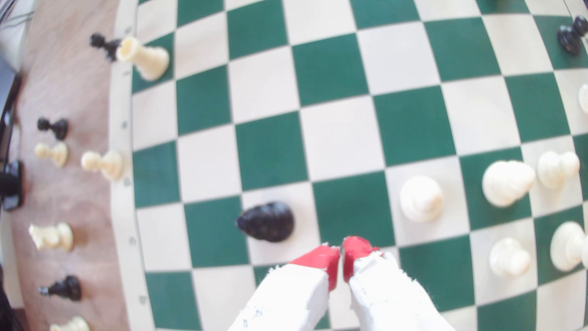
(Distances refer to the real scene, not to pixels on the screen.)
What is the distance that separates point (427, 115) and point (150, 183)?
16.3 centimetres

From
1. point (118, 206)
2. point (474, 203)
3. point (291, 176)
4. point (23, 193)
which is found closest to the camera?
point (474, 203)

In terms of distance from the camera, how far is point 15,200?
0.248 meters

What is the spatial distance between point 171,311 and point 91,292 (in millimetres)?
78

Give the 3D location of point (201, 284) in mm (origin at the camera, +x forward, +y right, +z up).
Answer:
(198, -60, -63)

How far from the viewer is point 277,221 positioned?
172mm

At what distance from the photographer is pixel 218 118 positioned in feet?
0.674

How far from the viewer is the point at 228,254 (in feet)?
0.642

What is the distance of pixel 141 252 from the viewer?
20.9 centimetres

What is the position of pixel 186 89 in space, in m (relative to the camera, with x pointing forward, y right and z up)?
(0.213, -0.073, 0.051)

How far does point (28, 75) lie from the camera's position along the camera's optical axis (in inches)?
10.73

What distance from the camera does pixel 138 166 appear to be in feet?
0.709

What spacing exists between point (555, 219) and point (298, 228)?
0.139 m

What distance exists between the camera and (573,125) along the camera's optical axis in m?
0.158

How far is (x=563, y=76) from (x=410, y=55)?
9.7 centimetres

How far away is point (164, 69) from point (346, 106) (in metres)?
0.118

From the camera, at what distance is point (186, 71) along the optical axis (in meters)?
0.215

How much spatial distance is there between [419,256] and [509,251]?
4.7cm

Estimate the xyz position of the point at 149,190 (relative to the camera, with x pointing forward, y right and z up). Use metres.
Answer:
(0.212, -0.096, -0.010)

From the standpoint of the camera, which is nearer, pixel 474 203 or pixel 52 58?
pixel 474 203

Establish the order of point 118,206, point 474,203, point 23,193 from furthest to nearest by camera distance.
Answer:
point 23,193 → point 118,206 → point 474,203

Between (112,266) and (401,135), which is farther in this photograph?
(112,266)
